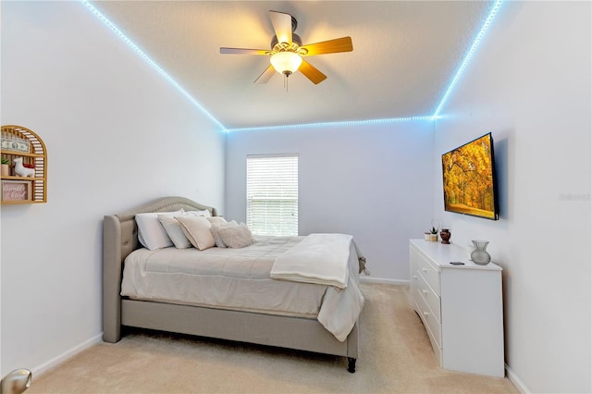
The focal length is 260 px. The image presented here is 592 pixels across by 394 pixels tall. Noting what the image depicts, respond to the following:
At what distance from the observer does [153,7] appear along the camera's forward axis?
2.01 m

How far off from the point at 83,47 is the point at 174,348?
2.60 m

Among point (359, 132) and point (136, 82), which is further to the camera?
point (359, 132)

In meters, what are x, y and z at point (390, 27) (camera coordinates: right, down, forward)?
(0.79, -1.42, 2.17)

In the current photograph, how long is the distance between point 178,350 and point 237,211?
9.64 feet

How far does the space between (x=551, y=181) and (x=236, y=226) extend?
258 centimetres

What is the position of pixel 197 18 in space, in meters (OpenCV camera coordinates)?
(-0.80, -1.45, 2.09)

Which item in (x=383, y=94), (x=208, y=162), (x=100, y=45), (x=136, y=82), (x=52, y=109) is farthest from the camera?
(x=208, y=162)

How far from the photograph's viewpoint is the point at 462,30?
86.5 inches

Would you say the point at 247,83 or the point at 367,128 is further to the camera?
the point at 367,128

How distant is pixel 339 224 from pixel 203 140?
103 inches

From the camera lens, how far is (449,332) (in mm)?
1923

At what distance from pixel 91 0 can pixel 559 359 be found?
12.8ft

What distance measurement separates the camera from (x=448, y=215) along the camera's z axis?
3348mm

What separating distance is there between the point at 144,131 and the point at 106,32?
2.98 feet

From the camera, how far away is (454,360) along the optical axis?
6.25ft

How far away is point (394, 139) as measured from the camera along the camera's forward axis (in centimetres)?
426

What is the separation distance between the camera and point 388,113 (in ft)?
13.2

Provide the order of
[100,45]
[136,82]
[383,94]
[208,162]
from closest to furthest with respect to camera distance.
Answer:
[100,45], [136,82], [383,94], [208,162]

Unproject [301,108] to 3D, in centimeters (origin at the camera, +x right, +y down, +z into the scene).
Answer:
(8, -132, 387)

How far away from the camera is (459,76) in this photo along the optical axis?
2.91 meters

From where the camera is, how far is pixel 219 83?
3.14 metres

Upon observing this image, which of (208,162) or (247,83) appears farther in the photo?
(208,162)
